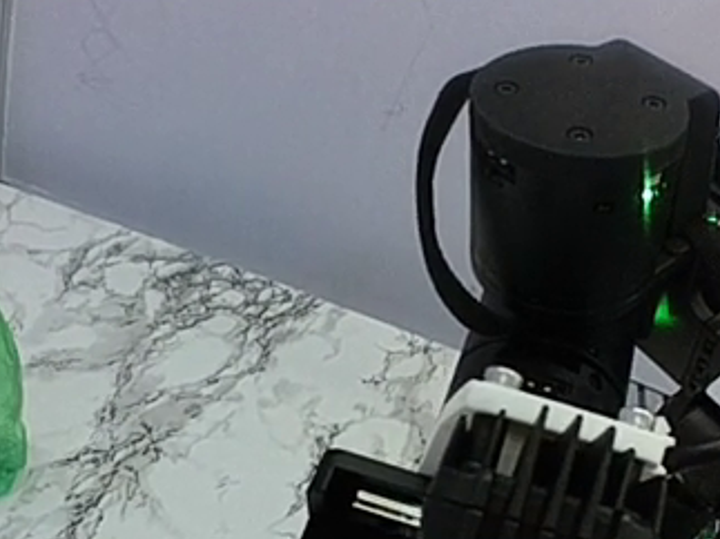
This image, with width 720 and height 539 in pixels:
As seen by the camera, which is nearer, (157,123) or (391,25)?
(391,25)

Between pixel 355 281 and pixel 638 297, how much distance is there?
1.842 feet

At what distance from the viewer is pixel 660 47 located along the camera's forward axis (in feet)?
1.89

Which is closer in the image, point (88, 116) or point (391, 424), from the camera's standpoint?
point (391, 424)

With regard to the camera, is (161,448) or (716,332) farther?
(161,448)

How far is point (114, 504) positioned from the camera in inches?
17.39

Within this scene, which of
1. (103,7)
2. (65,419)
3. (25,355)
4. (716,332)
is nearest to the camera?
(716,332)

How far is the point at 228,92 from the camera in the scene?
0.71m

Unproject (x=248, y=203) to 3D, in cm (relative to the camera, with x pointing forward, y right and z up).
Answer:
(75.4, -11.2, 6.7)

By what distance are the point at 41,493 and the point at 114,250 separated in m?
0.30

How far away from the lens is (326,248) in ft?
2.46

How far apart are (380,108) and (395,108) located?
0.01 metres

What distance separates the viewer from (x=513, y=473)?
0.352 feet

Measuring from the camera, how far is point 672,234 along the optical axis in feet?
0.66

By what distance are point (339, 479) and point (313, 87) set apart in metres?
0.55

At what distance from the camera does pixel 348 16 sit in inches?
25.43

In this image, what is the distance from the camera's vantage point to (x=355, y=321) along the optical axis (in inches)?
26.93

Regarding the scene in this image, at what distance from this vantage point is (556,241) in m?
0.18

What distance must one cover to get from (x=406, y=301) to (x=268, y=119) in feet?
0.74

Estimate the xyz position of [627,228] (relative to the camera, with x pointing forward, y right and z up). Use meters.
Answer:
(0.179, 0.066, 0.011)

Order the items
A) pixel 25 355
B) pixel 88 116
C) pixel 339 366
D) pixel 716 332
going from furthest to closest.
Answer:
pixel 88 116
pixel 339 366
pixel 25 355
pixel 716 332

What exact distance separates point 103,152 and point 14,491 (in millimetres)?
443

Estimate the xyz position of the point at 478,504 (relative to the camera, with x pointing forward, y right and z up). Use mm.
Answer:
(102, 17, -33)
